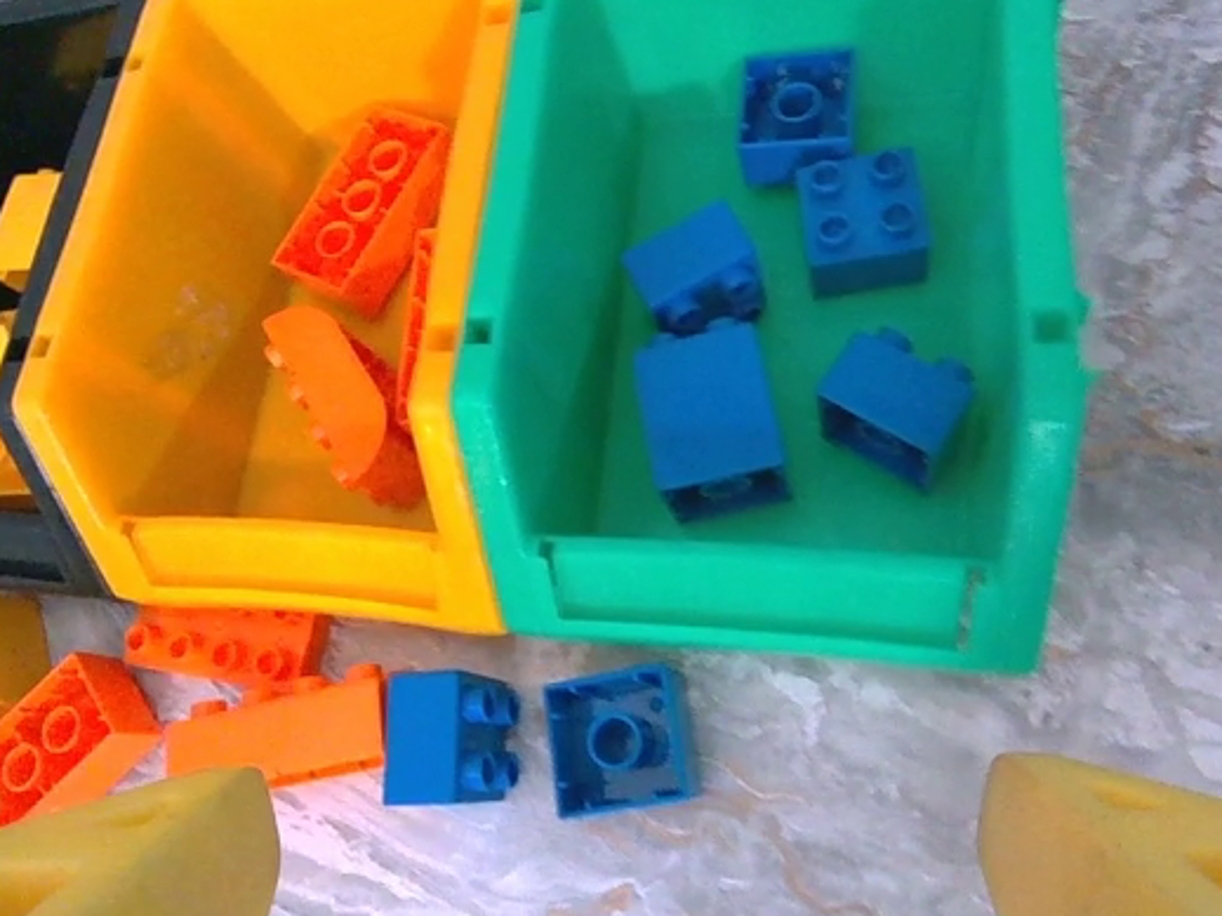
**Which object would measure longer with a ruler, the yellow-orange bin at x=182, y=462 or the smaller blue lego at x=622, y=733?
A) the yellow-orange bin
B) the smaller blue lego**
A) the yellow-orange bin

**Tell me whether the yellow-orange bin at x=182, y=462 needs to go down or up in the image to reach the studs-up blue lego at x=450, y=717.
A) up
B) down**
B) down

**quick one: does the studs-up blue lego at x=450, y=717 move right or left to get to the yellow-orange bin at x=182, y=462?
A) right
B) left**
B) left

